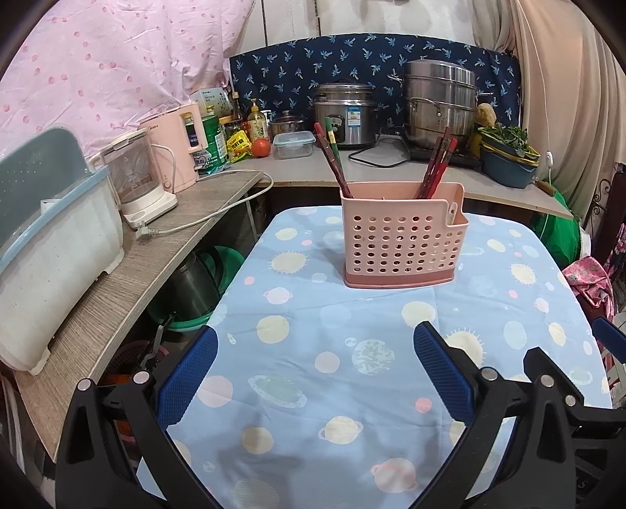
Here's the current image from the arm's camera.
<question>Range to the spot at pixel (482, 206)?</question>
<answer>About 574mm.</answer>
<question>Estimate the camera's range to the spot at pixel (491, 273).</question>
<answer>Roughly 344mm from the viewpoint.</answer>
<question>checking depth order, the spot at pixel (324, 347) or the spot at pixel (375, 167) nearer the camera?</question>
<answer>The spot at pixel (324, 347), I think.</answer>
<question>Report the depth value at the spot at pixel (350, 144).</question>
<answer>That's 825mm.</answer>
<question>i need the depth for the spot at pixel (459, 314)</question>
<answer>293mm or so.</answer>
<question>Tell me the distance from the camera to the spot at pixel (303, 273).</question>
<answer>Close to 403mm.</answer>
